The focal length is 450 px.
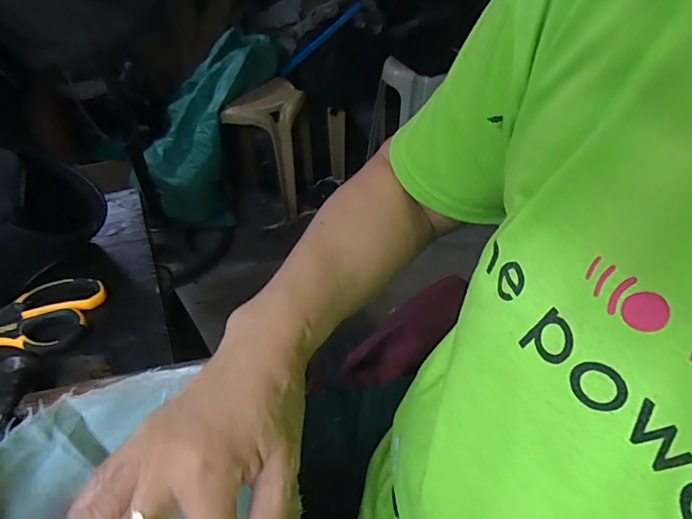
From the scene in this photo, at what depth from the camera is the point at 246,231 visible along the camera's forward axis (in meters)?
1.640

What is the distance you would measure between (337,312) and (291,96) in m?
1.308

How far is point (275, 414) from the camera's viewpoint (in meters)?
0.232

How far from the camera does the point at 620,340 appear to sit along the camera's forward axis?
6.60 inches

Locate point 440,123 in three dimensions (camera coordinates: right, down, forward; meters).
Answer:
(0.059, -0.085, 0.284)

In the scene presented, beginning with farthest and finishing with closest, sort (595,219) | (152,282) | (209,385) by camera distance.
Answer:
(152,282), (209,385), (595,219)

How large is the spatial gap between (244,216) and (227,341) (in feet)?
4.795

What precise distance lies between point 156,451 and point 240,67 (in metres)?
1.460

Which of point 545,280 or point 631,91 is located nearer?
point 631,91

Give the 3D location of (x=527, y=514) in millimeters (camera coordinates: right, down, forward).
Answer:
(77, 108, 192)

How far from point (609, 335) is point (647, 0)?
124mm

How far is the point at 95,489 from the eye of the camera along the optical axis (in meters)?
0.226

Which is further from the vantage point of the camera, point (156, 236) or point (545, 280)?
point (156, 236)

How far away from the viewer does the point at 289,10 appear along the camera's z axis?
5.715ft

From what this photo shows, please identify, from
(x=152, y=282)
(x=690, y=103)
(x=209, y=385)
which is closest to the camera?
(x=690, y=103)

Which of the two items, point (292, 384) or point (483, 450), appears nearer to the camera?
point (483, 450)

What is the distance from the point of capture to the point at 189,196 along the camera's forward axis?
1.524 meters

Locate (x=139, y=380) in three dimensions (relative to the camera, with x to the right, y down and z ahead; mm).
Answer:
(-119, 70, 262)

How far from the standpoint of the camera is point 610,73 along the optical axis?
0.583 ft

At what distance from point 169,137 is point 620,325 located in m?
1.510

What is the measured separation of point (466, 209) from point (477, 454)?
175 millimetres

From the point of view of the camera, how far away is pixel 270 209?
1730mm

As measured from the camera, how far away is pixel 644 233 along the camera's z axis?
0.534 feet
